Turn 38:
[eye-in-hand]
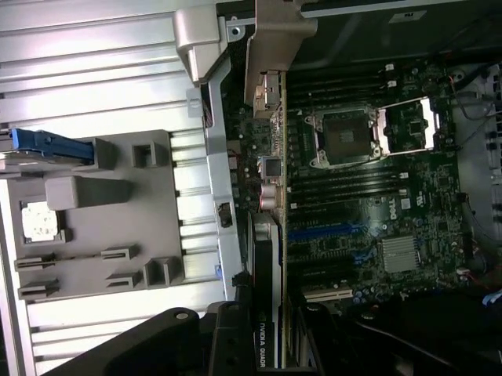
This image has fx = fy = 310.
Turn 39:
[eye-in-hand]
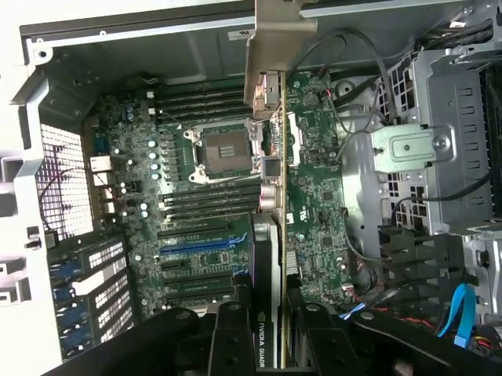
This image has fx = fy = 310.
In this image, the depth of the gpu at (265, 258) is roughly 13.6 centimeters.
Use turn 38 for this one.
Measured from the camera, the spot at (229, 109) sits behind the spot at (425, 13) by 10.9 centimeters.
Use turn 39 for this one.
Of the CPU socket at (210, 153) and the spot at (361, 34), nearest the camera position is the spot at (361, 34).
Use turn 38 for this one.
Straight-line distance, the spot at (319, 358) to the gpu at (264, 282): 6.2 centimeters.
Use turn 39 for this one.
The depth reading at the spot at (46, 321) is 24.5 centimeters.
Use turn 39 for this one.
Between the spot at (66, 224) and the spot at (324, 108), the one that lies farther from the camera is the spot at (324, 108).
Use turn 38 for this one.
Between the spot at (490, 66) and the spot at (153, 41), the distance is 45.0 centimeters.
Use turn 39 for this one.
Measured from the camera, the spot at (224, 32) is 27.6 centimeters away.
